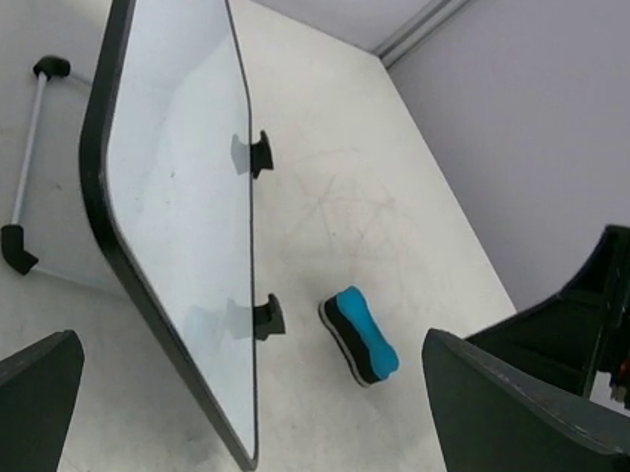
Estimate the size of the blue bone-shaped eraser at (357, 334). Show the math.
True span ~ 7.2 cm
Opposite edges: (335, 295), (383, 379)
Span in the image = sqrt((383 - 335)**2 + (379 - 295)**2) = 97 px
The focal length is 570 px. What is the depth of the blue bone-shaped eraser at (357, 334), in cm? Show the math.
Depth = focal length * true span / span in the image = 570 * 7.2 / 97 = 42.3 cm
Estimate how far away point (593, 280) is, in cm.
29.4
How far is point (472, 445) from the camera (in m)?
0.113
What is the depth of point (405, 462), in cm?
41.3
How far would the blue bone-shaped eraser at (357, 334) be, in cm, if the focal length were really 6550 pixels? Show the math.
Depth = focal length * true span / span in the image = 6550 * 7.2 / 97 = 486.2 cm
